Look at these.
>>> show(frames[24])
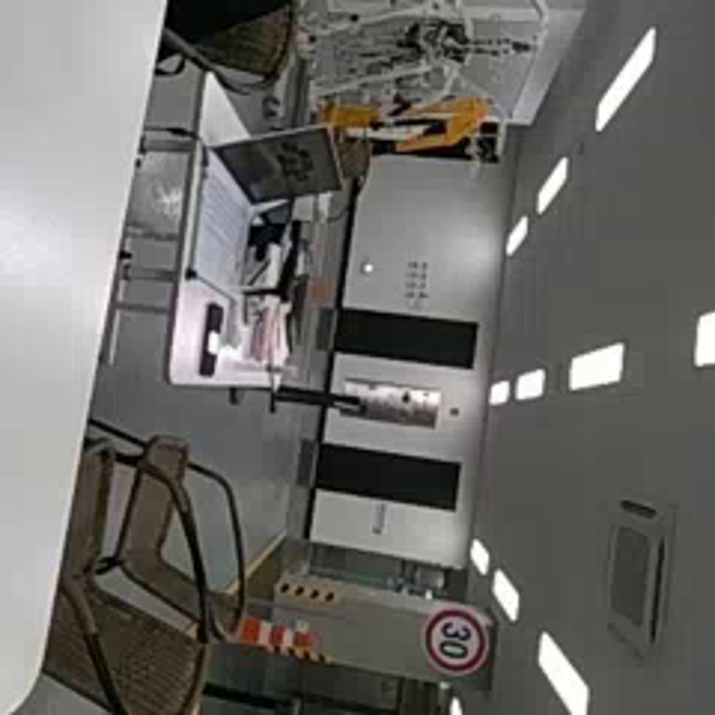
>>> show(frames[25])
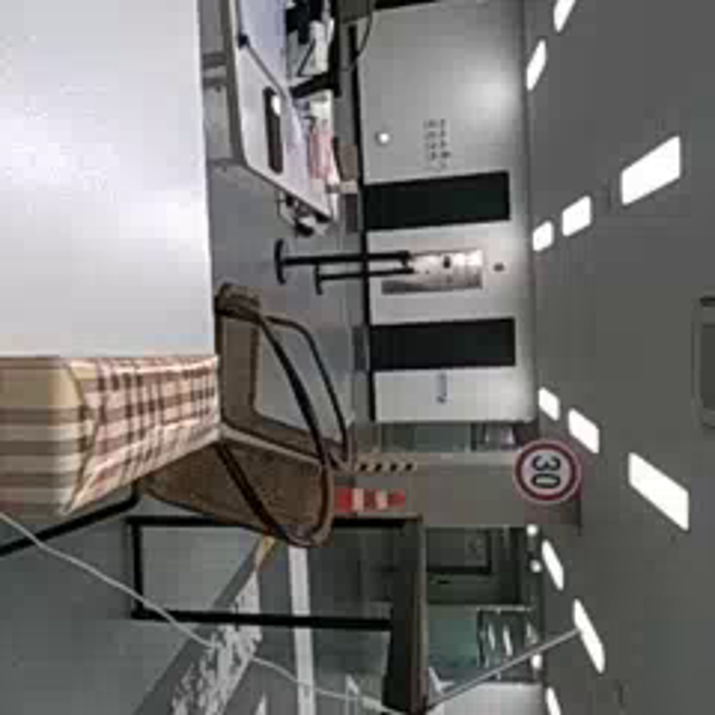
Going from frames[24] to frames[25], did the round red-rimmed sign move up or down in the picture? up
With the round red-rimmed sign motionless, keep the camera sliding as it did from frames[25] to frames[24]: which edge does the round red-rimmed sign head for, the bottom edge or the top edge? the bottom edge
